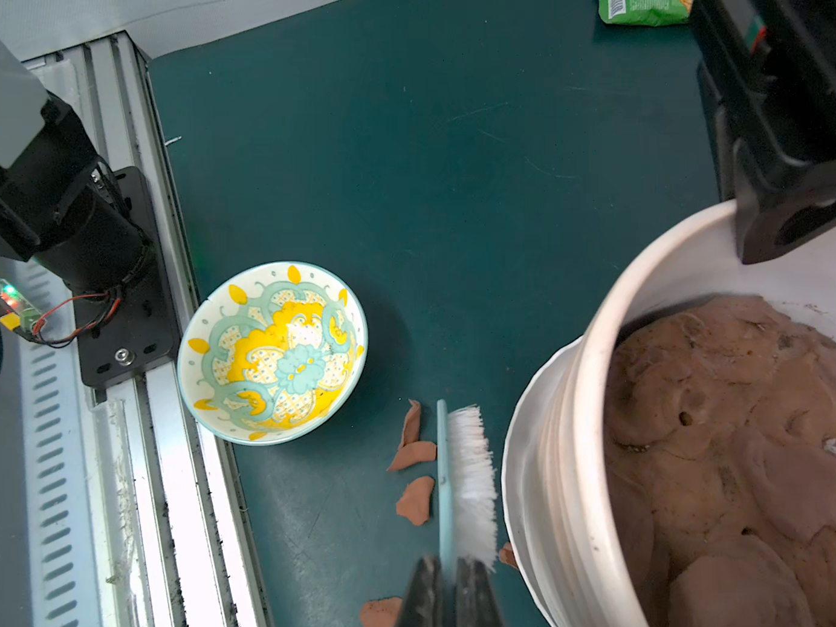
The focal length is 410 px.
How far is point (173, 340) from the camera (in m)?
0.34
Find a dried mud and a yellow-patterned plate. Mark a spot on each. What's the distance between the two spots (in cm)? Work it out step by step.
Dried mud: pixel (413, 499), depth ≈ 29.0 cm
Yellow-patterned plate: pixel (187, 370), depth ≈ 28.4 cm
Difference across the image ≈ 17.9 cm
Depth difference = 29.0 − 28.4 = 0.6 cm
Distance = √(difference across the image² + depth difference²) = √(17.9² + 0.6²) = 17.9 cm
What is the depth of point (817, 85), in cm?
9.7
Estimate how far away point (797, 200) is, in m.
0.11
